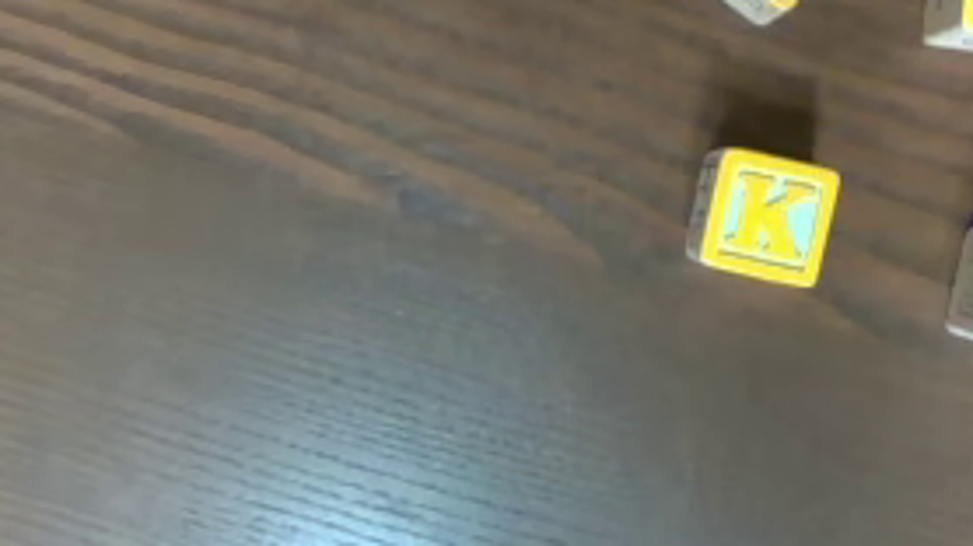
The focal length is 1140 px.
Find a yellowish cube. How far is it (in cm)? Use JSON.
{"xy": [768, 194], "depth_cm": 28.5}
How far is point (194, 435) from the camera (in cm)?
31.9
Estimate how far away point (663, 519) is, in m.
0.320
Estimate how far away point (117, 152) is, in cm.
31.6
